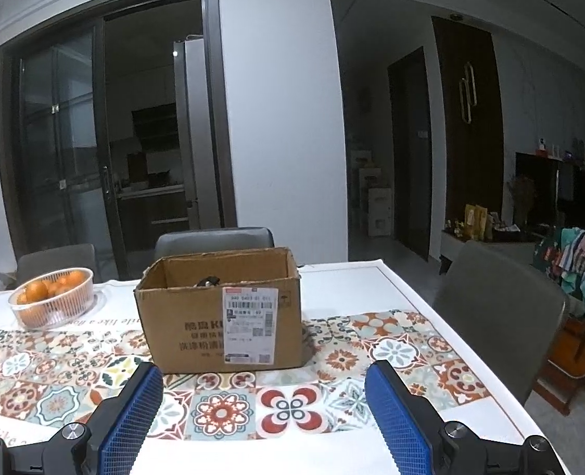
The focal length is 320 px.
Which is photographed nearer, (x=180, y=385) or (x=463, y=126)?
(x=180, y=385)

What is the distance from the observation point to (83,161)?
1590 millimetres

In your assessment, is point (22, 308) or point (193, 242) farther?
point (193, 242)

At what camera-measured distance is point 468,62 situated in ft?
7.204

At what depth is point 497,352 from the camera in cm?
45.7

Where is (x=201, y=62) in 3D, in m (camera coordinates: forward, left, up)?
(1.570, 0.479, 1.007)

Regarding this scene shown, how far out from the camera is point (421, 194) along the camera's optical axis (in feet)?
10.032

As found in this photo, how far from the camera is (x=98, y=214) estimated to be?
5.536ft

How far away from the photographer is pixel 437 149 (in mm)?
2576

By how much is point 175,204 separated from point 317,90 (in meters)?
2.405

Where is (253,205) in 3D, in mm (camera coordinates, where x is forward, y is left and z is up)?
(1647, 200, 165)

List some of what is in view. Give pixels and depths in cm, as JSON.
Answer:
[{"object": "box", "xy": [218, 307], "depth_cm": 41.4}]

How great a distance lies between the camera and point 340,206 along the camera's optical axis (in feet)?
5.532

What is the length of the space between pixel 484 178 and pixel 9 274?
3.823 meters

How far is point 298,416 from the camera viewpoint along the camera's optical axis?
0.360m

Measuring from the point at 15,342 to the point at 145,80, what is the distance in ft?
11.652

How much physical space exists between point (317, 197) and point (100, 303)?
1.203 m
